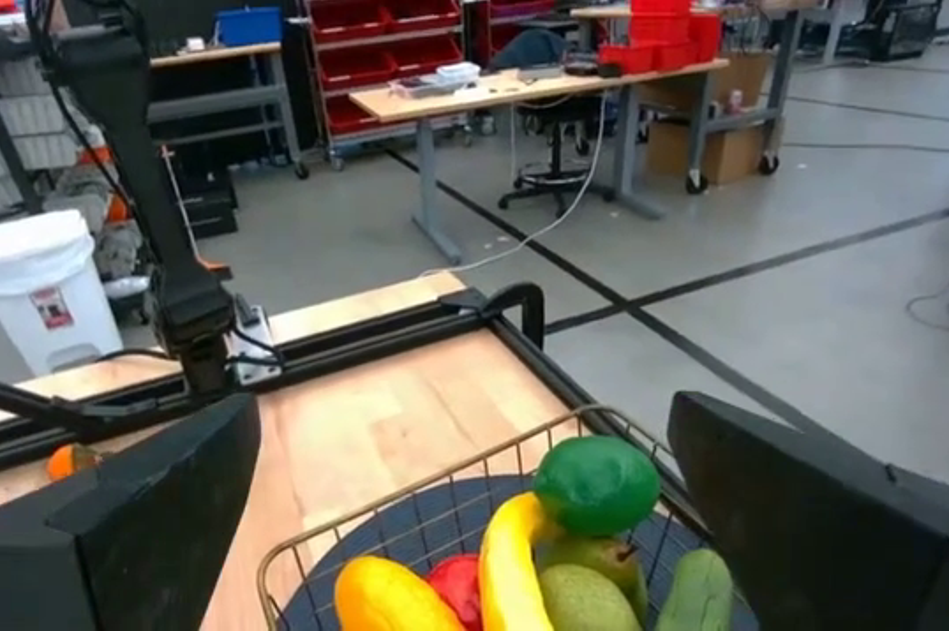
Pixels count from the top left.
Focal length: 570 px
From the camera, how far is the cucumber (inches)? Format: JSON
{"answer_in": 12.4}

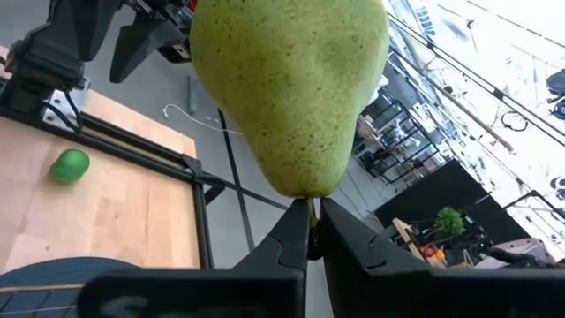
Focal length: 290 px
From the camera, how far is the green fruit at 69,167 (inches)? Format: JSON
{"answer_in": 18.1}

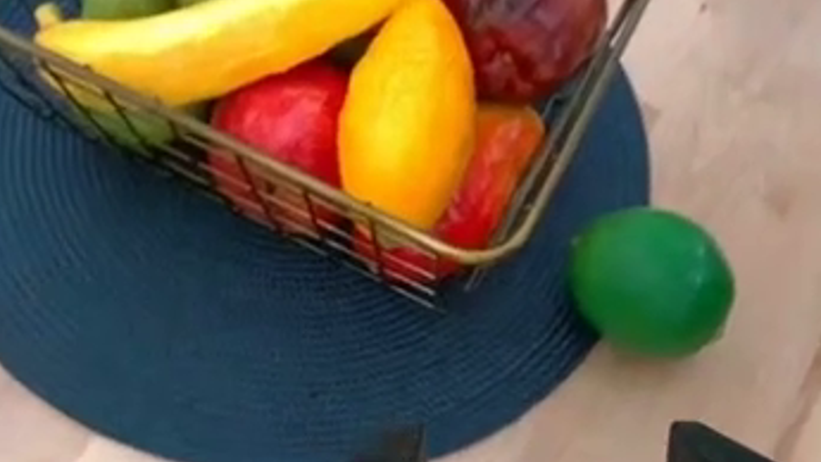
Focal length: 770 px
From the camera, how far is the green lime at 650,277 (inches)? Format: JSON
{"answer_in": 13.8}

